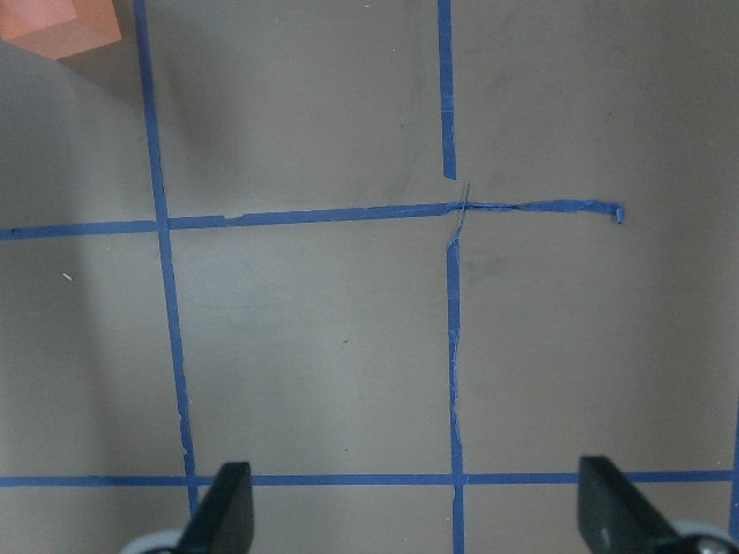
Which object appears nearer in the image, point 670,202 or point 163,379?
point 670,202

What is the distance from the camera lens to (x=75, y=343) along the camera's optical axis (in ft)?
1.58

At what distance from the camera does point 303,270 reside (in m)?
0.45

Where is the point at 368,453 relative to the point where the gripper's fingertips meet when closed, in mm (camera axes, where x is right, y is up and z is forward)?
(-14, -97, 315)

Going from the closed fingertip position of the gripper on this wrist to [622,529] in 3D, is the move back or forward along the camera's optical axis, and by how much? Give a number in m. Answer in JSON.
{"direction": "back", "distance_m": 0.041}

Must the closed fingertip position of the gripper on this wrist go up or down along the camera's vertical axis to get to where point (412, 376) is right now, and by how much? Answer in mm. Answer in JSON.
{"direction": "down", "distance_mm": 26}

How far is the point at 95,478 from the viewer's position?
0.50m

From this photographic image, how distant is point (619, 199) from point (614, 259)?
0.05 meters

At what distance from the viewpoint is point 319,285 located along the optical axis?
1.488ft

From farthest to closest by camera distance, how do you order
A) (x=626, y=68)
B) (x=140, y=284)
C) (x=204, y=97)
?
(x=140, y=284), (x=204, y=97), (x=626, y=68)

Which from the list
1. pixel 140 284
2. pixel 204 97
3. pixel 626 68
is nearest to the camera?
pixel 626 68

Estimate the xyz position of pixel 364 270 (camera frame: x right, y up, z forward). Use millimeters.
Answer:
(-6, 7, 448)

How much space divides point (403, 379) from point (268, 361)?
119 mm

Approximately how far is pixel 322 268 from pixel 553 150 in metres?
0.21

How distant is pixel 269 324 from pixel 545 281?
235 millimetres

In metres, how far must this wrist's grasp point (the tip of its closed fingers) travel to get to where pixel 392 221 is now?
0.30

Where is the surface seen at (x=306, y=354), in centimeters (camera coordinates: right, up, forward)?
(-5.6, -6.6, 46.5)

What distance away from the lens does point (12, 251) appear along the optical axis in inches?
18.58

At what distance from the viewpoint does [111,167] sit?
452mm

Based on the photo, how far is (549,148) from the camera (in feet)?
1.38

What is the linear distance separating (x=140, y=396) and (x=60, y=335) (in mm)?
90

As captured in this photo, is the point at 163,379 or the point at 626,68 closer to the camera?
the point at 626,68

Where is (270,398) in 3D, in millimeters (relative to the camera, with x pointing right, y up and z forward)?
(-89, -106, 474)

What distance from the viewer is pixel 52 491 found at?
1.669 ft

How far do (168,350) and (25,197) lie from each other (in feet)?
0.59

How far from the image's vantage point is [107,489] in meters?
0.50

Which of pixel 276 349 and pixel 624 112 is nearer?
pixel 624 112
